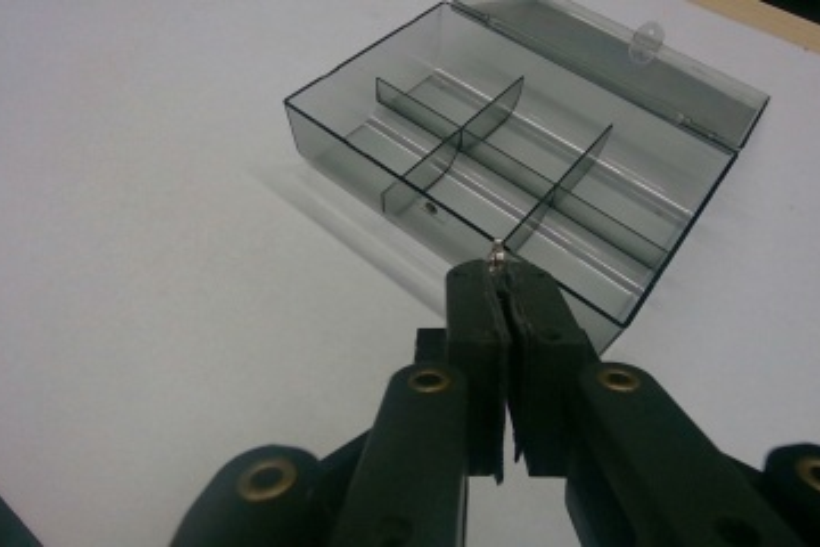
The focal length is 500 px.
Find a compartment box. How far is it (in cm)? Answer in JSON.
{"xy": [518, 131], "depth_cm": 29.3}
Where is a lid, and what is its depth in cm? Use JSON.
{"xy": [616, 55], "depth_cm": 34.3}
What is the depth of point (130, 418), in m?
0.193
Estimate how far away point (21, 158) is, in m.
0.257
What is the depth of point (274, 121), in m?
0.286
